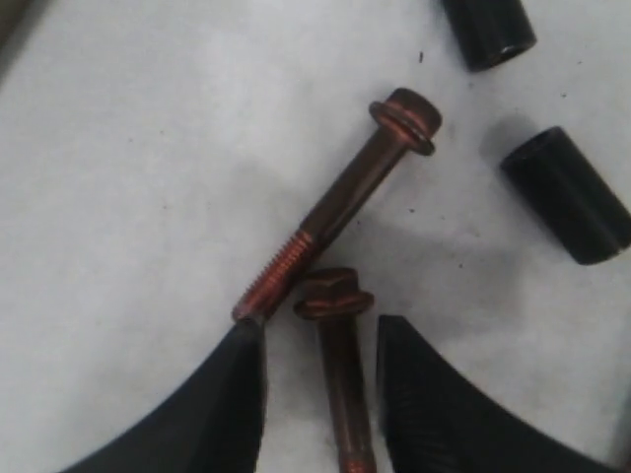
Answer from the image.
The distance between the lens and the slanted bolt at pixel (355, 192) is 13.0 centimetres.
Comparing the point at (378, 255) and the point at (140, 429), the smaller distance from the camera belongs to the point at (140, 429).
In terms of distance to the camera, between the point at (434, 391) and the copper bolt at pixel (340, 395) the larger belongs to the copper bolt at pixel (340, 395).
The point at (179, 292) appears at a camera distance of 13.4 centimetres.
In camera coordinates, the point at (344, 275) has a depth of 12.8 centimetres.
